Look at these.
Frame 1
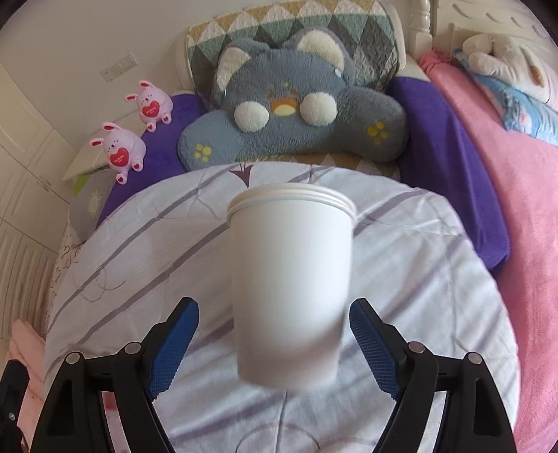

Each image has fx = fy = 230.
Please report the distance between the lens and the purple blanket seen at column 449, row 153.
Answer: around 0.341 m
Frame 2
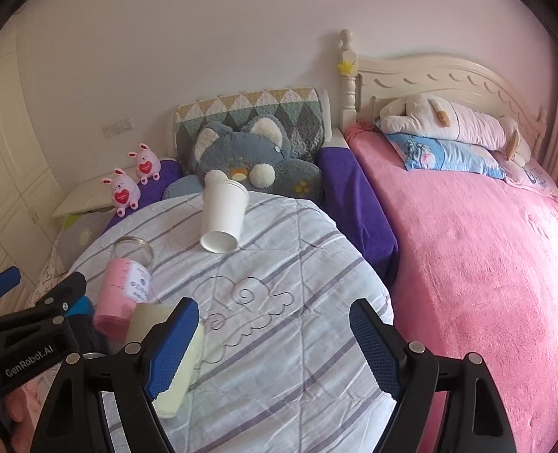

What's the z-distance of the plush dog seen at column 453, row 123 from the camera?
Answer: around 0.740 m
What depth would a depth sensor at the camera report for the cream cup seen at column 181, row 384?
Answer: around 0.161 m
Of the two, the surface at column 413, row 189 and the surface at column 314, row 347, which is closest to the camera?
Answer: the surface at column 314, row 347
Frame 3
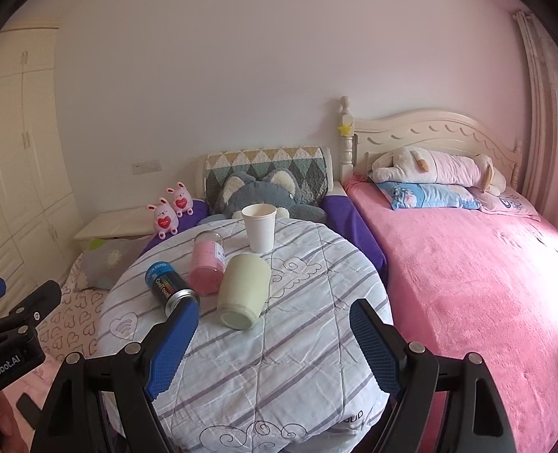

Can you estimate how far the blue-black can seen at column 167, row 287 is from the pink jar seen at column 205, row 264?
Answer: around 0.077 m
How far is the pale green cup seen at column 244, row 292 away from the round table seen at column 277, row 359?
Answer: around 0.108 m
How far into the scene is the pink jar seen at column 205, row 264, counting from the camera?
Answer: around 0.379 m
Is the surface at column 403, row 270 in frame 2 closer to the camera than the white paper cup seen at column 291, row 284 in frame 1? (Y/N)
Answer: N
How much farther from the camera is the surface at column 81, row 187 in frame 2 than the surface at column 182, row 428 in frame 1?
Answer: 1.137 m
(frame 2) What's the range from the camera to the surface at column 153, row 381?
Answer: around 0.057 m
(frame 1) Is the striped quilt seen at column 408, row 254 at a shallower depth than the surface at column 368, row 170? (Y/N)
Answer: Y
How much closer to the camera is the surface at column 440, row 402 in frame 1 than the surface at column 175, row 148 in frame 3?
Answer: 1.272 m
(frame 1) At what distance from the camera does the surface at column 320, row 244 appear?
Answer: around 0.101 m
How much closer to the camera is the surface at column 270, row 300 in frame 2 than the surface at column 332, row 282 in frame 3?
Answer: 0.145 m
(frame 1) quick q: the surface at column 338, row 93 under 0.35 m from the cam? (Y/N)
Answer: N
